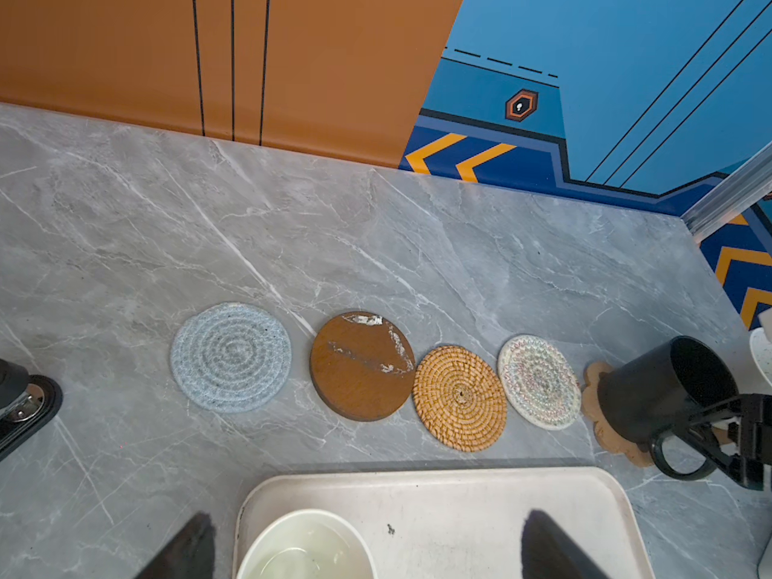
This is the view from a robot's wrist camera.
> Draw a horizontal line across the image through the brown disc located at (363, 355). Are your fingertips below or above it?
below
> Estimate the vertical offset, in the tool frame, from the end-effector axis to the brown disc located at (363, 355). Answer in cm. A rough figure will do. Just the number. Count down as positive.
14
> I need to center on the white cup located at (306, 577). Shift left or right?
left
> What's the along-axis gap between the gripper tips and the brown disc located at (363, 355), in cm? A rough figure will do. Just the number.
29
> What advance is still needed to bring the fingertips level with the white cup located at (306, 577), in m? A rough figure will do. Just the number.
0.13
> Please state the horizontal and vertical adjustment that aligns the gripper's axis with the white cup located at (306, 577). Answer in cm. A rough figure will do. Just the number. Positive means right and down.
-5, 23
